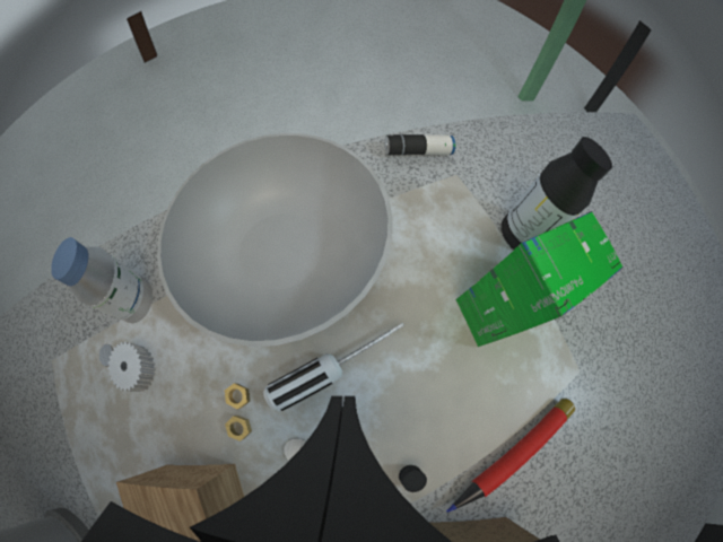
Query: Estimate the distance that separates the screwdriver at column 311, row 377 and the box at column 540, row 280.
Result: Just about 14.4 cm.
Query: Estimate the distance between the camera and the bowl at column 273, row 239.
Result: Looks like 22.4 cm.
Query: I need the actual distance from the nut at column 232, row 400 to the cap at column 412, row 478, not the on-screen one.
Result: approx 13.4 cm
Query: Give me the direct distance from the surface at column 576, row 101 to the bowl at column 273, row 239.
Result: roughly 282.4 cm
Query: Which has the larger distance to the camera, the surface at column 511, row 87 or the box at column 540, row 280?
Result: The surface at column 511, row 87 sits farther back.
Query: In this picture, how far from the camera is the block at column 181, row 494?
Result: Its depth is about 10.0 cm.
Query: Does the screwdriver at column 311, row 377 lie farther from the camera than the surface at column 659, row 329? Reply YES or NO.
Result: NO.
